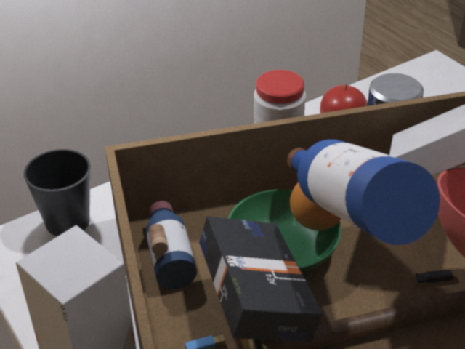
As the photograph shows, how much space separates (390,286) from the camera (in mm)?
943

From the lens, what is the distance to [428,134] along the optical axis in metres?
0.909

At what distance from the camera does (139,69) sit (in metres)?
1.282

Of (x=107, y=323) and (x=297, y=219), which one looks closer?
(x=107, y=323)

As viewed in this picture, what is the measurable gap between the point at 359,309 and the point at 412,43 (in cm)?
185.4

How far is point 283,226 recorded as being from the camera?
3.341 feet

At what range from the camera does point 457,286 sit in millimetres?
941

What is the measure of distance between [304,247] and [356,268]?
0.070m

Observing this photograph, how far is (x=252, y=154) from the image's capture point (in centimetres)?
101.9

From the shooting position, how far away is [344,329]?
2.836ft

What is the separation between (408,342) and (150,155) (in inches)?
14.95

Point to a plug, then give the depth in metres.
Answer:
(434,276), 0.941 metres

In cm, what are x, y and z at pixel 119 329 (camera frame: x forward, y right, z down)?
(76.4, -11.0, 15.0)

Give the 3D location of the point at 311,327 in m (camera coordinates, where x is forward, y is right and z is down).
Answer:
(0.799, 0.080, 0.155)

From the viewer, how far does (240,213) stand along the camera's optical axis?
3.296 feet

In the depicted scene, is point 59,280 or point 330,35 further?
point 330,35

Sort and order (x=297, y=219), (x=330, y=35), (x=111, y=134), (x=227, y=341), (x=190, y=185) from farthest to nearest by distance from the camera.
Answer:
(x=330, y=35)
(x=111, y=134)
(x=190, y=185)
(x=297, y=219)
(x=227, y=341)

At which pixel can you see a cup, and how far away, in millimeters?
(62, 201), 968 millimeters

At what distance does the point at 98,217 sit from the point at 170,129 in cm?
37.7
